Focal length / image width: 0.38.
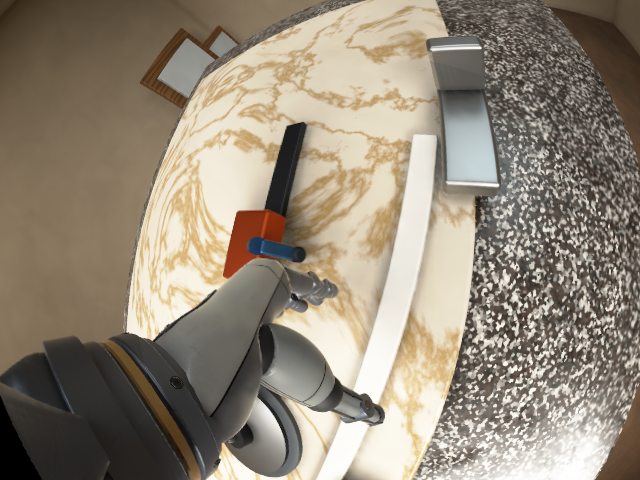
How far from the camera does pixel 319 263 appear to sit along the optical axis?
0.916 ft

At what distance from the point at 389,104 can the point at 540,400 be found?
41.0cm

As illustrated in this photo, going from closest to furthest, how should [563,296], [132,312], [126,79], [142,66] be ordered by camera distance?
[563,296], [132,312], [126,79], [142,66]

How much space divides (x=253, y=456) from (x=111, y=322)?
2.099m

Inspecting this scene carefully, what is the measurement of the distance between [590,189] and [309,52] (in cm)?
54.6

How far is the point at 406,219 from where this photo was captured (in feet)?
0.745

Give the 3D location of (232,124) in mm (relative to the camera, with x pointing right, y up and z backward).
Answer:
(-192, 254, -469)

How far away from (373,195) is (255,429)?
33.3 cm

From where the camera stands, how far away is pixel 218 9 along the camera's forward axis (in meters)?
1.555

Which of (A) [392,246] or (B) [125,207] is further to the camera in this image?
(B) [125,207]

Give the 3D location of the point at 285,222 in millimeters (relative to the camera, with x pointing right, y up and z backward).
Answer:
(-43, 22, -297)

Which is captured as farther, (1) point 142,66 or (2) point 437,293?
(1) point 142,66

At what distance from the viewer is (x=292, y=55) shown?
436 millimetres

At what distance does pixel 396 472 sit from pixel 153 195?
2.844ft

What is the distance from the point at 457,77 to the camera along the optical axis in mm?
188

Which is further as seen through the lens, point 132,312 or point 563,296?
point 132,312

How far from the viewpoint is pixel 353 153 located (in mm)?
291

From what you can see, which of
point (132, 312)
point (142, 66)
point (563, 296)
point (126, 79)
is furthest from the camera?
point (142, 66)

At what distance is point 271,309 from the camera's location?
0.106 metres

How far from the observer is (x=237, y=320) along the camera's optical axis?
83 millimetres

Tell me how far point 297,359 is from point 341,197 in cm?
22.1

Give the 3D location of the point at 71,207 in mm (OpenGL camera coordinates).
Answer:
(-1877, 246, -1131)

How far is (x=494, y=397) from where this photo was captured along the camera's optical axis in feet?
0.576
